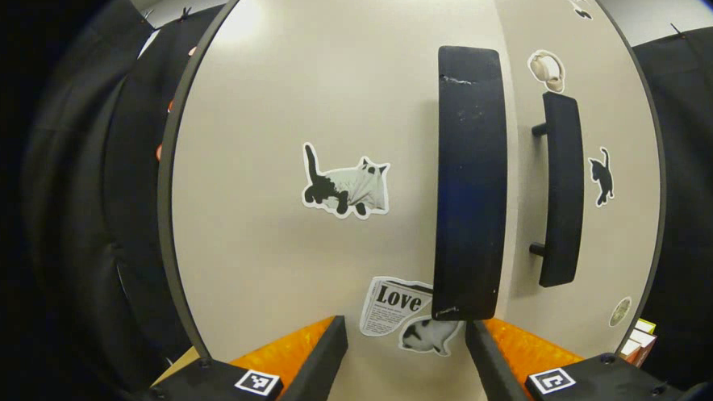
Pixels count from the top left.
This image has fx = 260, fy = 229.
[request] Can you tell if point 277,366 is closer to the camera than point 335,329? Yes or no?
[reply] Yes
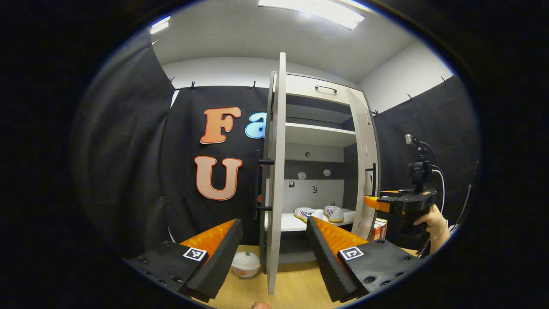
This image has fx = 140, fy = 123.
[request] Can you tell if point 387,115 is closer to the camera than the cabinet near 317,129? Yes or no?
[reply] No
